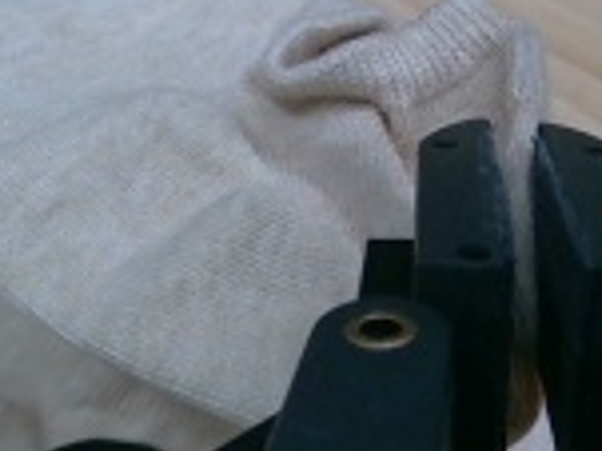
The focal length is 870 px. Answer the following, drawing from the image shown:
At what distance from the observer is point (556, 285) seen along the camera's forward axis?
0.08 m

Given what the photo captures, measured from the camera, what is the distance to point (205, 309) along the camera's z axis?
10.4cm

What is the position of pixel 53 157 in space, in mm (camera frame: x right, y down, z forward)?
(-33, -10, 126)

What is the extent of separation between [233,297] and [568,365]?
0.04 m

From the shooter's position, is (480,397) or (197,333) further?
(197,333)

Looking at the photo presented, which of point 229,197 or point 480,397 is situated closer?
point 480,397

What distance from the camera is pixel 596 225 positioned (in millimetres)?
78

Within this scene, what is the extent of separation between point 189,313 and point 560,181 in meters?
0.04

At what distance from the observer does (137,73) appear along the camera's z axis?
5.79 inches

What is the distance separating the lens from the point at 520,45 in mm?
108

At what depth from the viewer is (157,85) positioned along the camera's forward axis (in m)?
0.14

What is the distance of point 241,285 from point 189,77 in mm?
54

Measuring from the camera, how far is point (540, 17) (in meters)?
0.22

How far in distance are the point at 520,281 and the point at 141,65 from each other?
8.3 cm

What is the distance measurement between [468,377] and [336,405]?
1.8 cm

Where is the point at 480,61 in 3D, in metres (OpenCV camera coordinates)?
(0.023, -0.021, 0.110)

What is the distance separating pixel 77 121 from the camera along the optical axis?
0.13m

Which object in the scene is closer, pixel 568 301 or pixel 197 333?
pixel 568 301

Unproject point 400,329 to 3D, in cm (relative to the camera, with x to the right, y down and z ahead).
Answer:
(0.8, 0.9, 7.2)

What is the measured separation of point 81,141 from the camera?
0.13 meters

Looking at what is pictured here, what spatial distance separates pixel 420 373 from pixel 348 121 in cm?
5.5
